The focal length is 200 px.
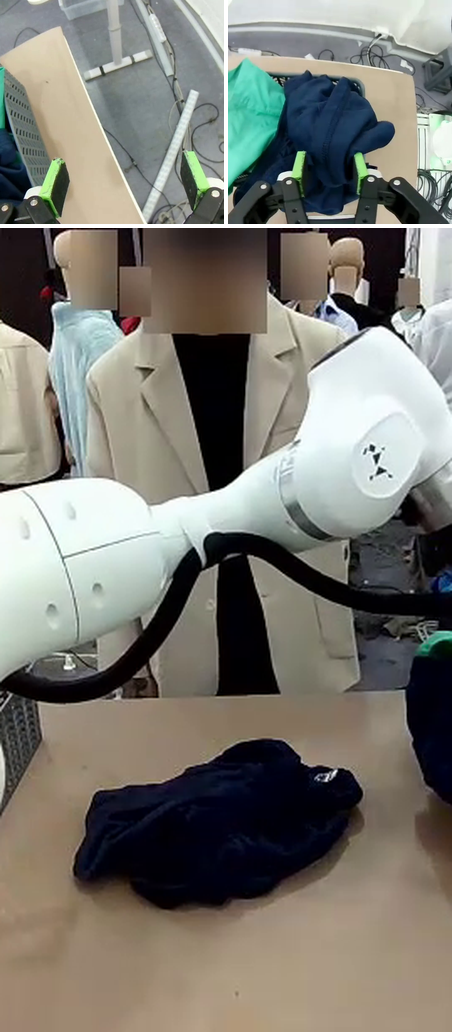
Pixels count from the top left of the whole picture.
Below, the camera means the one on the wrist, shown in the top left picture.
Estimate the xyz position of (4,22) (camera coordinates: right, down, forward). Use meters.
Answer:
(-1.043, -0.854, 1.616)

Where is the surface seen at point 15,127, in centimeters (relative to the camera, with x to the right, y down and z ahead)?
(-15.3, 2.3, 29.4)

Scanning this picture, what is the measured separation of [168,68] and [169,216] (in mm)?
1004

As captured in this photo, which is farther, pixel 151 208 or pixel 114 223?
pixel 151 208

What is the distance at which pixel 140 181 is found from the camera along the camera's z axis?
121.4 centimetres

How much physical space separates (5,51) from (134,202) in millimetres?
1664

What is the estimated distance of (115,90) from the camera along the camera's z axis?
4.479 feet

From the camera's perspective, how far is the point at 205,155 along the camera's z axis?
120.3cm

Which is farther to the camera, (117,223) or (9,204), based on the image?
(117,223)

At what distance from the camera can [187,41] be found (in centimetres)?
140.5

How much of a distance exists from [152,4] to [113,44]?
723 millimetres

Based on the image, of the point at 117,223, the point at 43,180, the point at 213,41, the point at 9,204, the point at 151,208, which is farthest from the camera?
the point at 213,41

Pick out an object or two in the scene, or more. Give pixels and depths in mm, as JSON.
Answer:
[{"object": "basket", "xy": [20, 128], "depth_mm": 314}, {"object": "floor", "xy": [145, 103], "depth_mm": 1326}]

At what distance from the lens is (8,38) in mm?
1559

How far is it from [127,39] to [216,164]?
1.099 m

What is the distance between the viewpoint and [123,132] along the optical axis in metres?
1.296

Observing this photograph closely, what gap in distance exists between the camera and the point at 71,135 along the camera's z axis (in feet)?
1.328

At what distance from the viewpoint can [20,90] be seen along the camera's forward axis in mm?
394
